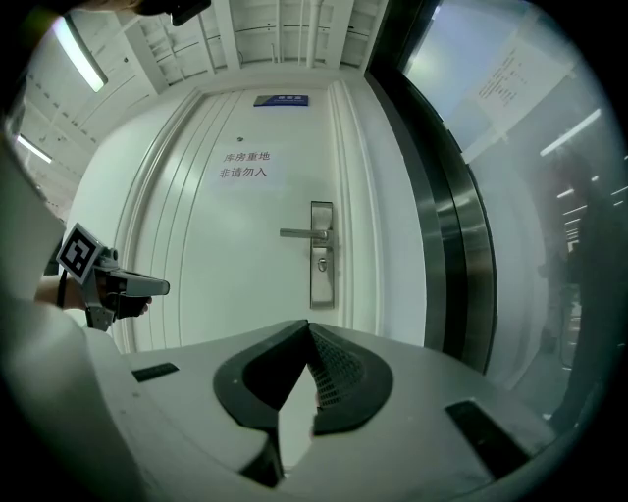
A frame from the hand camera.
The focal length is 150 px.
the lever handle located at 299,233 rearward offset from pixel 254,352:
32.5 centimetres
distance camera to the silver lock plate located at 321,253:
44.3 centimetres
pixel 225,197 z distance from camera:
45.7 centimetres
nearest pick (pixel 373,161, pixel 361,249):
pixel 361,249
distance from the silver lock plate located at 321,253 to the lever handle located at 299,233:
9.9 centimetres
